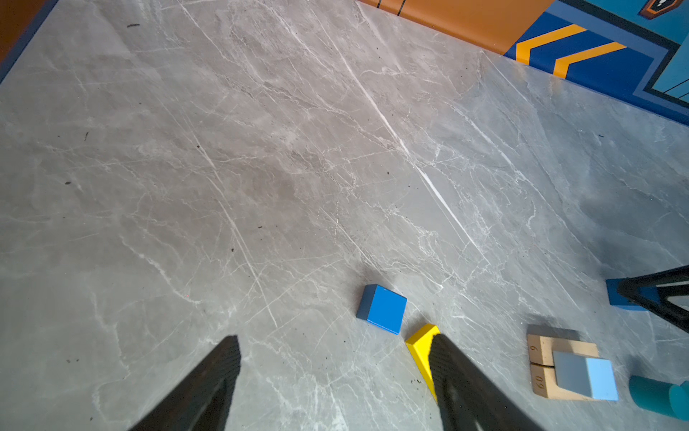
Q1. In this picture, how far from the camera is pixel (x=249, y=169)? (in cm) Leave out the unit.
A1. 24.1

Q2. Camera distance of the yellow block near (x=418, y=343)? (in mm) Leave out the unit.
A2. 216

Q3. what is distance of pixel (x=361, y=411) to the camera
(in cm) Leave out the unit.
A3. 20.5

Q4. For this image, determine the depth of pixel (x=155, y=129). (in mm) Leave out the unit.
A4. 232

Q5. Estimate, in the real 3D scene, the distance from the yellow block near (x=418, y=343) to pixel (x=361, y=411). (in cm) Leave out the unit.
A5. 7.2

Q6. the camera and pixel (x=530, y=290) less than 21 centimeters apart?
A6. no

